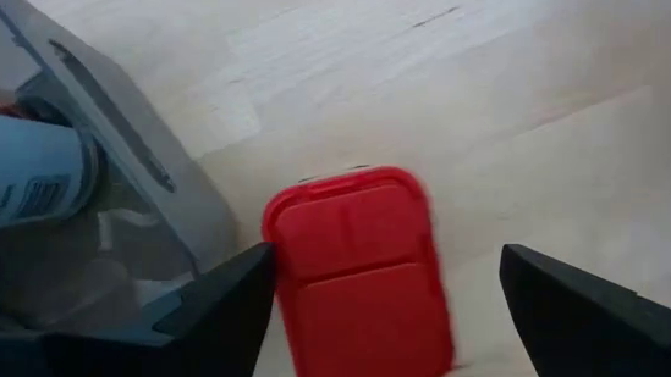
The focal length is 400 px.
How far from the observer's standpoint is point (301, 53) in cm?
18.7

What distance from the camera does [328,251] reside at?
0.355ft

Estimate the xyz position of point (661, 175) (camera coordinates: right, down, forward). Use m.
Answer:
(0.170, -0.007, 0.202)

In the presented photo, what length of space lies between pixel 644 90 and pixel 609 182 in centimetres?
4.9

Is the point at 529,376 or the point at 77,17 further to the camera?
the point at 529,376

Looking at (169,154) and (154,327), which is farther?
(169,154)

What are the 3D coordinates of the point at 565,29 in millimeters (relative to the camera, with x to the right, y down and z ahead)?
(114, -79, 193)

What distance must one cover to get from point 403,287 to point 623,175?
16.3 centimetres

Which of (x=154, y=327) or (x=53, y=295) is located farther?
(x=53, y=295)

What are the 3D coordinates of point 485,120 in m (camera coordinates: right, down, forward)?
(0.074, -0.034, 0.195)

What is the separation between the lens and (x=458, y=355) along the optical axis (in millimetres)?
205

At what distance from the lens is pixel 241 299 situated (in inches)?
3.17

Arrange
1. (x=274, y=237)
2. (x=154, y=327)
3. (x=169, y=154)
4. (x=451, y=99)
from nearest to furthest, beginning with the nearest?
1. (x=154, y=327)
2. (x=274, y=237)
3. (x=169, y=154)
4. (x=451, y=99)

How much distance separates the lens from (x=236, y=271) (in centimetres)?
8.4

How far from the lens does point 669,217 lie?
20.4 cm

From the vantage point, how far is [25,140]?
13.3cm

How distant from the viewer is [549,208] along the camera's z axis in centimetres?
20.0

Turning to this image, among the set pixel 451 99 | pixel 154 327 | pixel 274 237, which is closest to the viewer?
pixel 154 327

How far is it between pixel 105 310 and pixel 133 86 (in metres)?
0.11

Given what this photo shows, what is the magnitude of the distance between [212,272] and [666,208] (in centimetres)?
23.4

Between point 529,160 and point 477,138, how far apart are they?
0.098ft

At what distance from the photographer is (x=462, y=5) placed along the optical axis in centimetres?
18.9

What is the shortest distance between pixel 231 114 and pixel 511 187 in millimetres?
143
